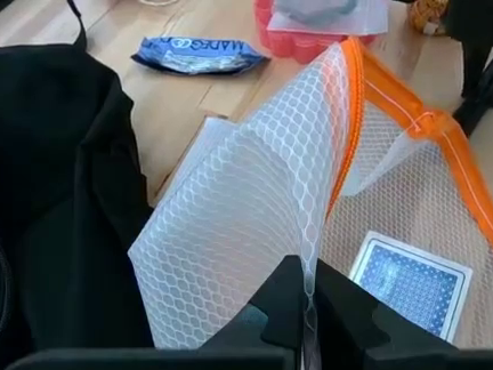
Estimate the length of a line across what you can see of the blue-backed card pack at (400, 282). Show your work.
Actual size ≈ 7.1 cm
Edge pixels: (353, 264), (462, 306)
Size in the image = sqrt((462 - 353)^2 + (306 - 264)^2) = 117 px
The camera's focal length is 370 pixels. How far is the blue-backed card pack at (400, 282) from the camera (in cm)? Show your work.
Depth = focal length * actual size / size in the image = 370 * 7.1 / 117 = 22.5 cm
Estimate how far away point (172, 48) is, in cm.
36.2
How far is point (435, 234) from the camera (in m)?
0.253
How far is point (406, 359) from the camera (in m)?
0.045
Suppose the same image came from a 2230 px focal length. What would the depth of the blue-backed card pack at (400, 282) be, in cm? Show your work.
Depth = focal length * actual size / size in the image = 2230 * 7.1 / 117 = 135.3 cm
